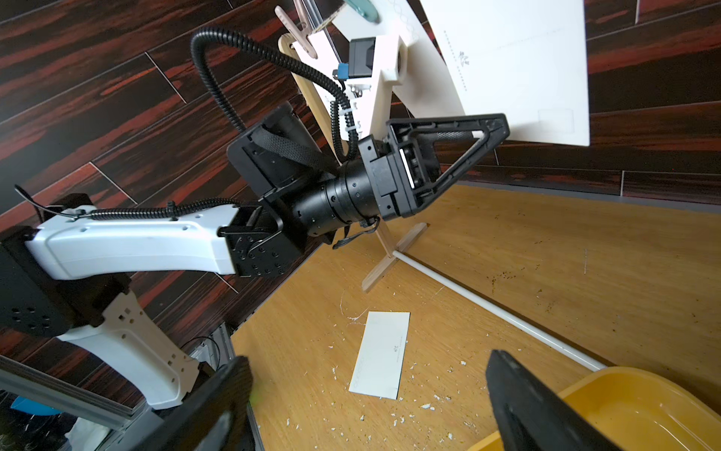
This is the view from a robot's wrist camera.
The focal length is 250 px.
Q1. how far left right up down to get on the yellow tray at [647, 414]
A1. right 297mm / down 199mm

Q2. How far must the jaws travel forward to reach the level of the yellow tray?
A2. 94mm

